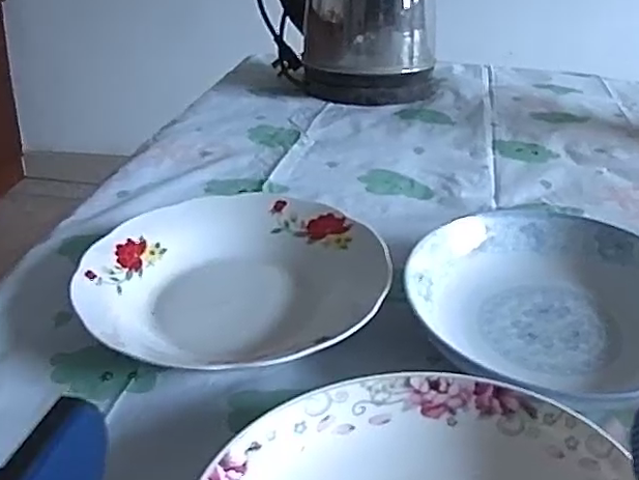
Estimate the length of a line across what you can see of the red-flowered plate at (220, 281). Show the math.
True span ≈ 17.7 cm
Edge pixels: (69, 294), (390, 270)
Span in the image = √((390 − 69)² + (294 − 270)²) = 322 px
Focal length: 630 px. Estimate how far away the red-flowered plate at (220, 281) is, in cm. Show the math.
Distance = focal length × true span / span in the image = 630 × 17.7 / 322 = 34.6 cm
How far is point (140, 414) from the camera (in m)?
0.277
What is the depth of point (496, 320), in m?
0.345
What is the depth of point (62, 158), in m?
2.345
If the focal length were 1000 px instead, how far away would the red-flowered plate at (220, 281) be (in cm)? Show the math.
Distance = focal length × true span / span in the image = 1000 × 17.7 / 322 = 55.0 cm
